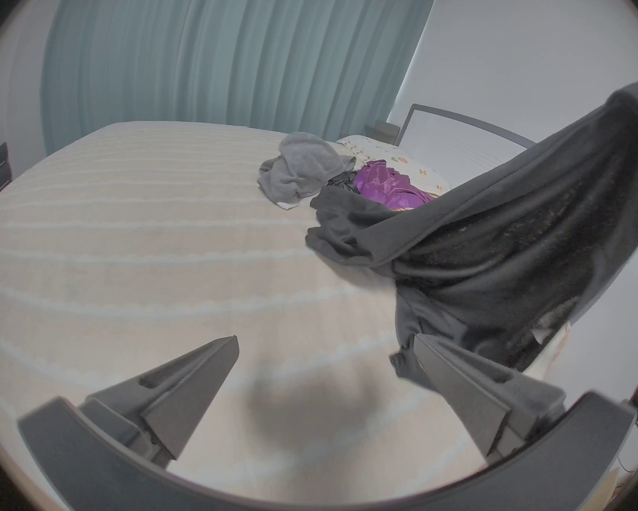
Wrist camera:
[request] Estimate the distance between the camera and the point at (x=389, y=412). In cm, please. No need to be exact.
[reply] 15
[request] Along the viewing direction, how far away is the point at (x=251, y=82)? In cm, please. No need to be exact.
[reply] 101
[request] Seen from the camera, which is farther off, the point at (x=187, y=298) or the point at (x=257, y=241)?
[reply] point at (x=257, y=241)
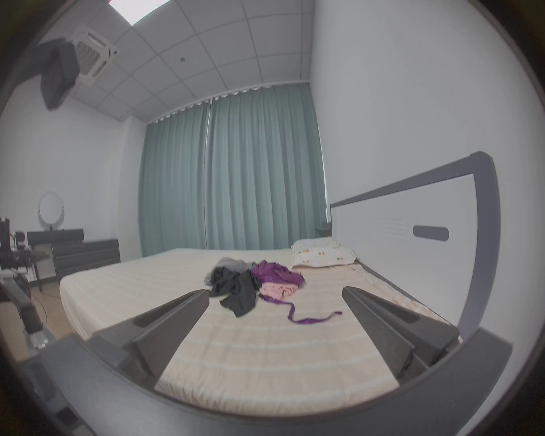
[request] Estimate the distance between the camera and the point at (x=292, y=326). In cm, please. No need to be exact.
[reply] 40
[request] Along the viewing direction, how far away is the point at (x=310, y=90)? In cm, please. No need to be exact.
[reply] 183
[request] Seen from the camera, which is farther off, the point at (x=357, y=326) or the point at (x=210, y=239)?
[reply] point at (x=210, y=239)
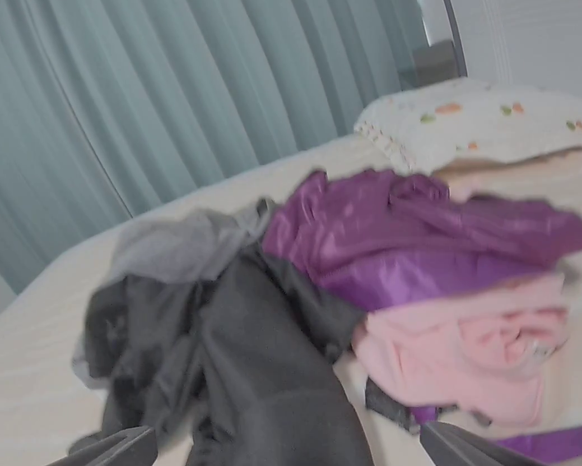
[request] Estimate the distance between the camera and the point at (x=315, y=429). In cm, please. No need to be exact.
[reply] 13
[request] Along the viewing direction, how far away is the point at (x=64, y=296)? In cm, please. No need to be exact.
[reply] 62
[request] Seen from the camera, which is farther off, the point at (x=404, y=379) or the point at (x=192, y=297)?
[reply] point at (x=192, y=297)
